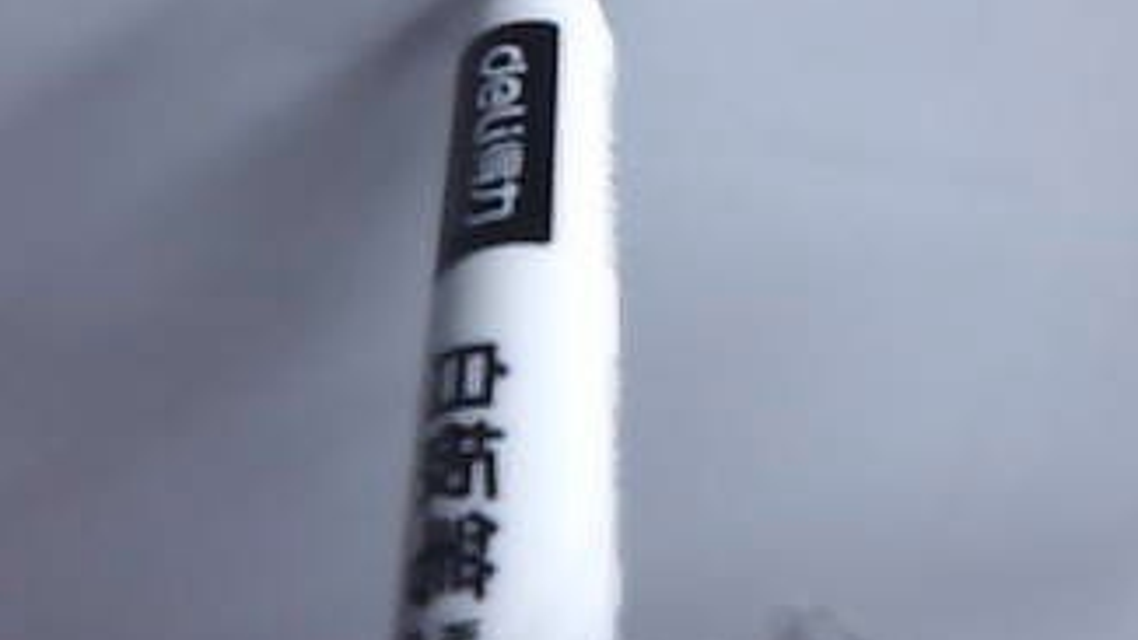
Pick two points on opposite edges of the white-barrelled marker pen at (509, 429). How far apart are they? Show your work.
Real size ≈ 1.3 cm
Edges: (426, 419), (617, 442)
Size in pixels = √((617 - 426)² + (442 - 419)²) = 192 px
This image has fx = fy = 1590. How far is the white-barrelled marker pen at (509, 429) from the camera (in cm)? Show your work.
Depth = focal length × real size / size in pixels = 1590 × 1.3 / 192 = 10.8 cm
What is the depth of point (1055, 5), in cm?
15.1
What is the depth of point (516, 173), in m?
0.126
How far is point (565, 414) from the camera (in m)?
0.109
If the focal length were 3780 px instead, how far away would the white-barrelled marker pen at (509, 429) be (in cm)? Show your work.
Depth = focal length × real size / size in pixels = 3780 × 1.3 / 192 = 25.6 cm
